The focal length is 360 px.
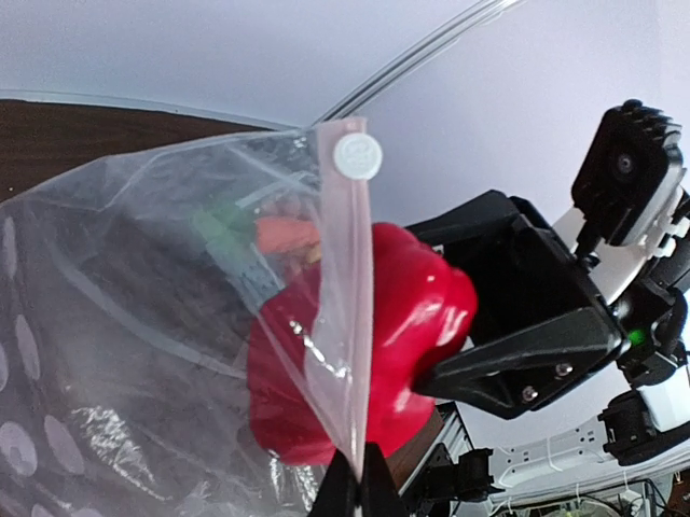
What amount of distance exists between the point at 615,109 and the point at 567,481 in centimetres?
85.1

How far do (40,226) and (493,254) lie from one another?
401mm

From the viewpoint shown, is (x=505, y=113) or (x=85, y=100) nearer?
(x=85, y=100)

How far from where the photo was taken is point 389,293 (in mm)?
106

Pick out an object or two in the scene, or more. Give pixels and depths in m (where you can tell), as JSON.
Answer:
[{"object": "pepper", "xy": [415, 323], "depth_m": 0.104}, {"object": "white slider", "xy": [357, 156]}, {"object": "zipper", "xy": [341, 282]}]

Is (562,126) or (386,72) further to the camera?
(386,72)

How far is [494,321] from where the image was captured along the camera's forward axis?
0.566 ft

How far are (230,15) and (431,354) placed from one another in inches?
20.42

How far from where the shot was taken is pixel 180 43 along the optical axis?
40.2 centimetres

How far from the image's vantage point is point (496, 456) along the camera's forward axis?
0.49 metres

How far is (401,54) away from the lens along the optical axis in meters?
0.67

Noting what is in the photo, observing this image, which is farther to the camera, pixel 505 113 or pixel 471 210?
pixel 505 113

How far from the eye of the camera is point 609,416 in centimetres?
37.8

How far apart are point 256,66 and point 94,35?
279mm

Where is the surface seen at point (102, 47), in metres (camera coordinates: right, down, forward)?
(-0.324, -0.286, 0.329)

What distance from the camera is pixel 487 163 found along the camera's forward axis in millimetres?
650

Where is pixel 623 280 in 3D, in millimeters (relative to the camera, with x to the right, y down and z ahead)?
(150, 6, 163)

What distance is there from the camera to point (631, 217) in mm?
110
